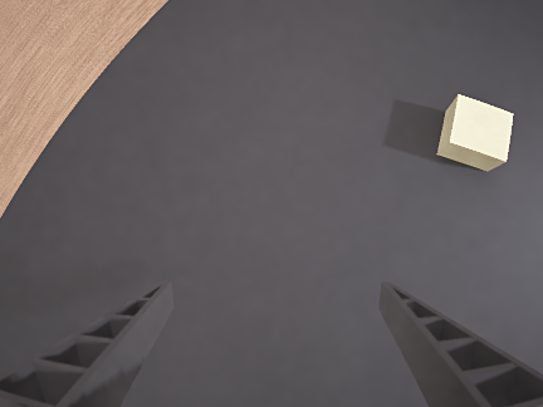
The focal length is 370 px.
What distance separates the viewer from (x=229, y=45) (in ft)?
0.947

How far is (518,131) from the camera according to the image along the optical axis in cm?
23.6

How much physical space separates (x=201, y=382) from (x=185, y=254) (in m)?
0.104

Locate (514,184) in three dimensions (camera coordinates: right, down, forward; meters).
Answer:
(0.182, -0.015, 0.234)

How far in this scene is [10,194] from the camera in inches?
52.49

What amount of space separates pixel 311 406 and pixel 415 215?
0.161 metres

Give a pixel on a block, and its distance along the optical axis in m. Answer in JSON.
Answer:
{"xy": [475, 133], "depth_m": 0.211}

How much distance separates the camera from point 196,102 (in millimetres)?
288

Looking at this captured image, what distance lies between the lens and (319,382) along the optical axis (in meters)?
0.247

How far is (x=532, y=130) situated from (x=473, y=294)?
0.137 m

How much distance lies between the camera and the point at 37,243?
0.309 metres

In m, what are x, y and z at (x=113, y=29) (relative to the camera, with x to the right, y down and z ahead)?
(-0.650, -0.723, 1.308)

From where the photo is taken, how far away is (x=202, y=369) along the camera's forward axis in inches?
10.41

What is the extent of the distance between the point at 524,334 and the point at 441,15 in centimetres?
26.3

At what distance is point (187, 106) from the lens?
11.40 inches
